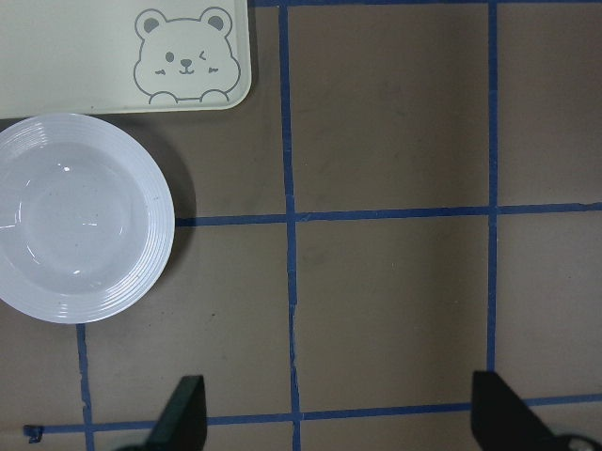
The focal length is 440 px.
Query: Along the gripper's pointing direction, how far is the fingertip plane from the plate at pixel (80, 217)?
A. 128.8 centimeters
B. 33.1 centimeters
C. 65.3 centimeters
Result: B
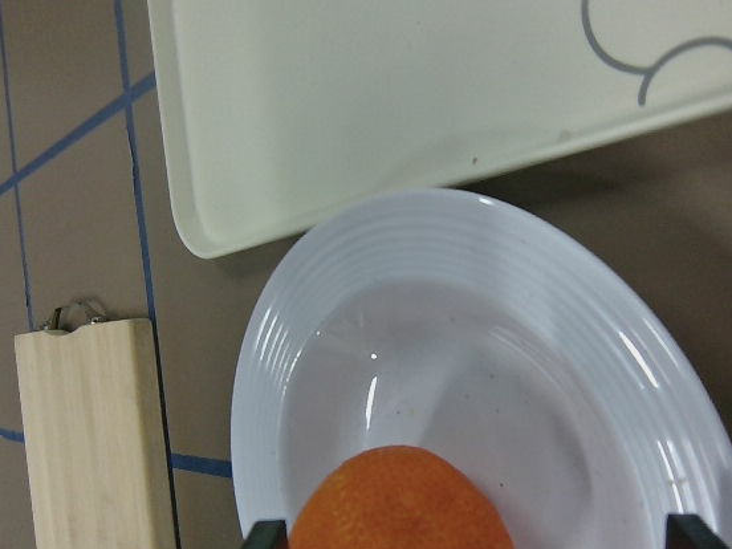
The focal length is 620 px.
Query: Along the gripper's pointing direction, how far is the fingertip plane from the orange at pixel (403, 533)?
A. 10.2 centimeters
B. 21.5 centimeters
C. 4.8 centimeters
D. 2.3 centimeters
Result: D
